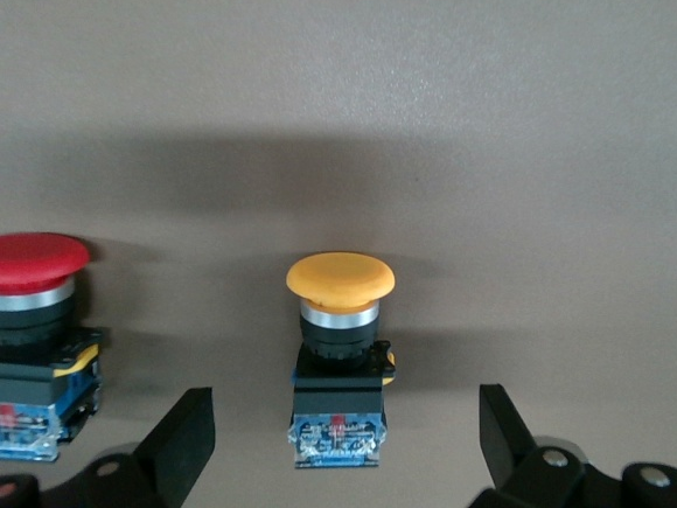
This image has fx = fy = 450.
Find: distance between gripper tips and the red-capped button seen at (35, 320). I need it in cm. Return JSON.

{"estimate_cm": 11.3}

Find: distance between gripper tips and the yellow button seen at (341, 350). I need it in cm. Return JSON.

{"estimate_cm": 1.5}

